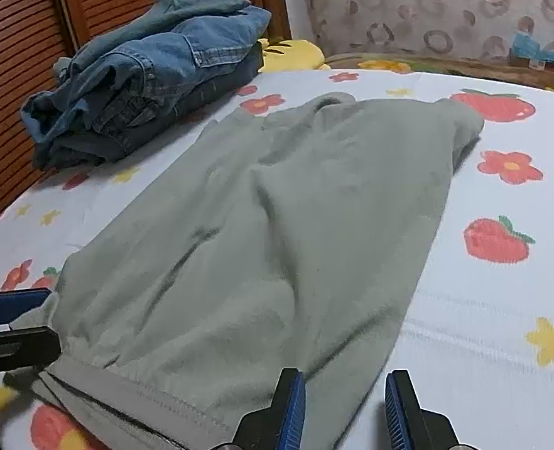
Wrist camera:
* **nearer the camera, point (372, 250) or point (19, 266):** Point (372, 250)
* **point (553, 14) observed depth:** 133.4 cm
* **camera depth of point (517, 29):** 150.1 cm
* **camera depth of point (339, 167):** 21.5 cm
